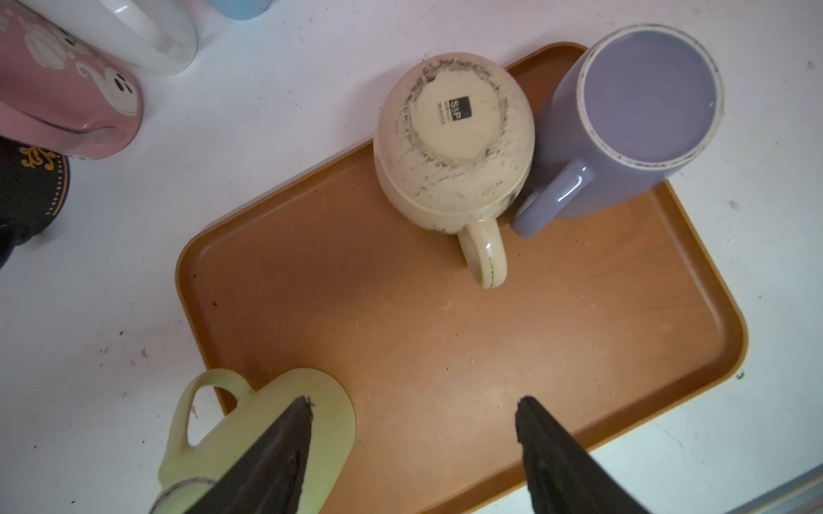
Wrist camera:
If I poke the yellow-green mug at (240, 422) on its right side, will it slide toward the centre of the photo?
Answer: no
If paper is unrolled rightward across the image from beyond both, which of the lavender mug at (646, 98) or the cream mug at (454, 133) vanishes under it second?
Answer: the lavender mug
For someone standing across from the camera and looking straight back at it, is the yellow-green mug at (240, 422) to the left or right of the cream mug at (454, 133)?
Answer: right
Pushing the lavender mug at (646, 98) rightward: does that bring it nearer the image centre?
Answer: no
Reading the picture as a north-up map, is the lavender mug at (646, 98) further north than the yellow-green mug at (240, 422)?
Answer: yes
